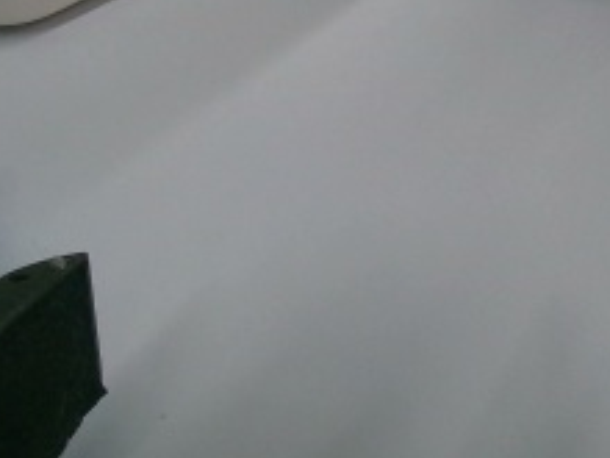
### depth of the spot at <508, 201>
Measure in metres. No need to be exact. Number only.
0.18

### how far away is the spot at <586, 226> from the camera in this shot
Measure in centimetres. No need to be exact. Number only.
18

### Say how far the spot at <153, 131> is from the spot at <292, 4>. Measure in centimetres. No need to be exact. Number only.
10

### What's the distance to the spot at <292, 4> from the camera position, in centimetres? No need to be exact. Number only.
26

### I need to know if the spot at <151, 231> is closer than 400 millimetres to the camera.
yes

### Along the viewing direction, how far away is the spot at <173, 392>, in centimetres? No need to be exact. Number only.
15

